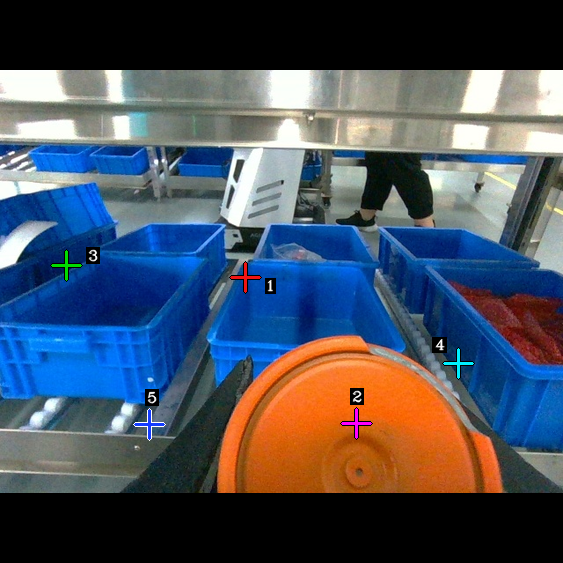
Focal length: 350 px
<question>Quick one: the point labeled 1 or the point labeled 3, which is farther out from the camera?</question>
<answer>point labeled 3</answer>
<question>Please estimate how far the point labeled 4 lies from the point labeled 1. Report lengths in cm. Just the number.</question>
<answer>53.3</answer>
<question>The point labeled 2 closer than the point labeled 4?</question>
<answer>yes</answer>
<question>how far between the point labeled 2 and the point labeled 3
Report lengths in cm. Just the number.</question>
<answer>126.0</answer>
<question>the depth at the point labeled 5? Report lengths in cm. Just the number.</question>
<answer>58.9</answer>
